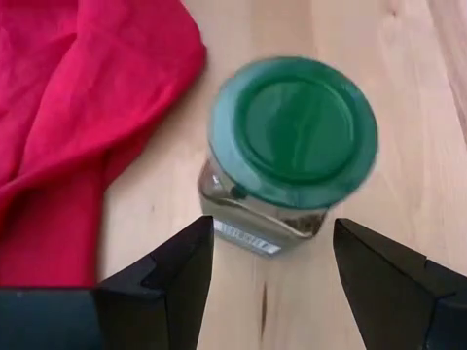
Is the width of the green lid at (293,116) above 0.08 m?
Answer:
No.
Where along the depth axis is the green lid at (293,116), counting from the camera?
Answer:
In this image, the depth of the green lid at (293,116) is roughly 8.2 cm.
